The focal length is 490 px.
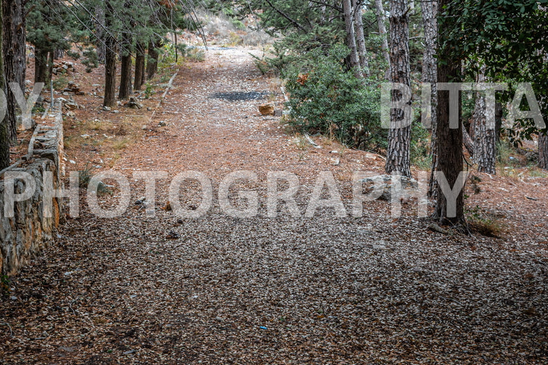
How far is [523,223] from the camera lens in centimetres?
798

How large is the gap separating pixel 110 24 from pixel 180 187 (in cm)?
561

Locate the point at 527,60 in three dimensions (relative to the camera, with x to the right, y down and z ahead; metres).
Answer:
(2.05, -1.01, 4.16)

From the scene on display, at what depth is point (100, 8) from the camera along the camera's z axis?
34.0ft

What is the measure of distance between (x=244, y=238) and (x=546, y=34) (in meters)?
4.14

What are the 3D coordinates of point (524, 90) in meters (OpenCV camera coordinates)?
(2.28, -0.85, 4.68)

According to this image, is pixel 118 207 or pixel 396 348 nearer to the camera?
pixel 396 348

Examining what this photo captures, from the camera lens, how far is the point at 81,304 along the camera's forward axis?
459 cm

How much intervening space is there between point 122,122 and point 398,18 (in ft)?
28.9

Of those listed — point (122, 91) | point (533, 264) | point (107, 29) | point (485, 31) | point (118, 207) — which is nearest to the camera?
point (485, 31)

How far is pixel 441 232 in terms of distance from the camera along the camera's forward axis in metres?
7.01

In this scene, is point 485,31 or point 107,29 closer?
point 485,31

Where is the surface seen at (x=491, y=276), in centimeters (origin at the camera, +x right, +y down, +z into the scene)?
(233, 100, 561)

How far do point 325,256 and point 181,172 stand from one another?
15.9 feet

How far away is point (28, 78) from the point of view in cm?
2003

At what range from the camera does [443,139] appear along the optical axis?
22.7ft

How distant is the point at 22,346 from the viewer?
12.3ft

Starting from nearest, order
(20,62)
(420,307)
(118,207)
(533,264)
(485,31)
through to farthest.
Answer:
(485,31) → (420,307) → (533,264) → (118,207) → (20,62)

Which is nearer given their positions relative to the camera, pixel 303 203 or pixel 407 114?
pixel 303 203

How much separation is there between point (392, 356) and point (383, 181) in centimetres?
547

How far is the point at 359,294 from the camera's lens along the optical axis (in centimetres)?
503

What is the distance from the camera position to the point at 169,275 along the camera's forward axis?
17.5 ft

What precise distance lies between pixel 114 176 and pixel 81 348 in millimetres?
5987
